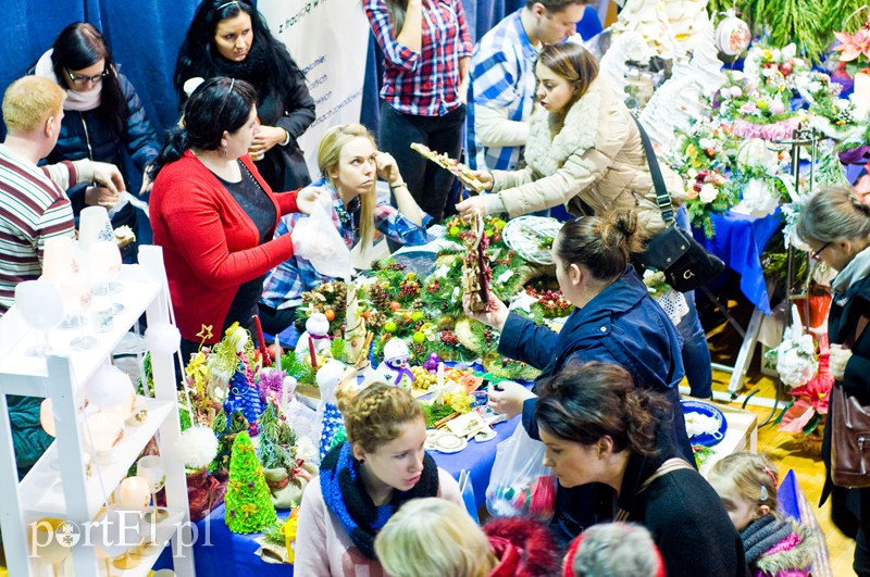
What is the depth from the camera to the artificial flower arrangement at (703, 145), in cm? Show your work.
Edge pixels: (677, 145), (738, 145)
Physical span across the line of sight ≈ 31.2 cm
Apparent span = 738 - 677 = 61 px
Focal length ≈ 2040 px
Depth = focal length × physical span / apparent span = 2040 × 31.2 / 61 = 1043.4 cm
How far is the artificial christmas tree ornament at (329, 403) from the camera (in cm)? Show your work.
Edge pixels: (328, 361), (328, 451)
Physical span across the line of sight ≈ 27.8 cm
Apparent span = 451 - 361 = 90 px
Depth = focal length × physical span / apparent span = 2040 × 27.8 / 90 = 630.1 cm
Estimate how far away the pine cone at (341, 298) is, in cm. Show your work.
Edge pixels: (340, 282), (338, 315)
Physical span across the line of sight ≈ 12.7 cm
Apparent span = √((340 - 338)² + (315 - 282)²) = 33 px
Depth = focal length × physical span / apparent span = 2040 × 12.7 / 33 = 785.1 cm
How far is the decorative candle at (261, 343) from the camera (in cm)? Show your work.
Edge pixels: (254, 316), (268, 365)
Physical span across the line of sight ≈ 17.7 cm
Apparent span = √((268 - 254)² + (365 - 316)²) = 51 px
Depth = focal length × physical span / apparent span = 2040 × 17.7 / 51 = 708.0 cm
